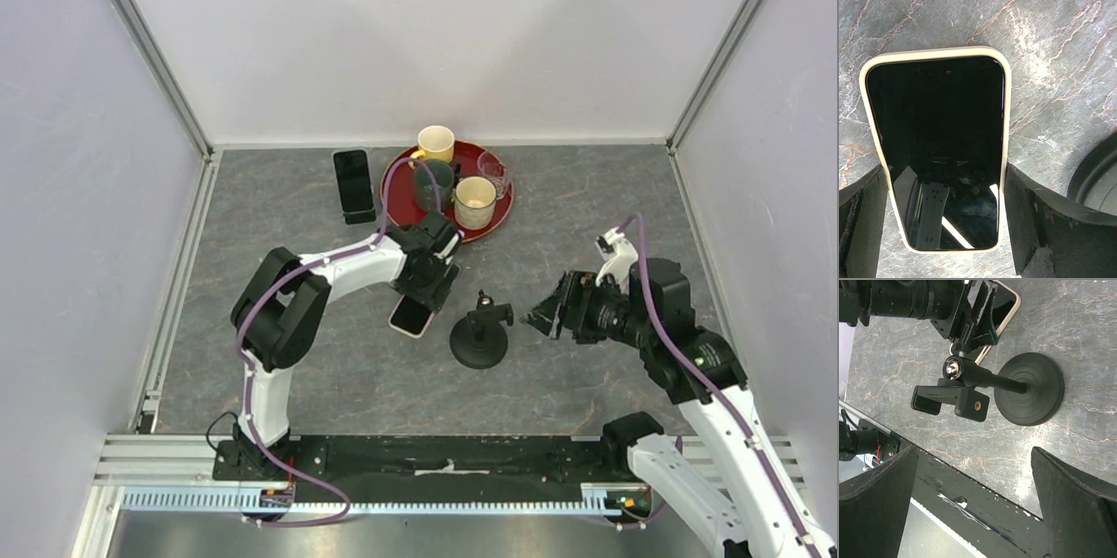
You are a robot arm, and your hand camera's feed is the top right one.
The phone located at [935, 133] is approximately 0.076 meters in width.
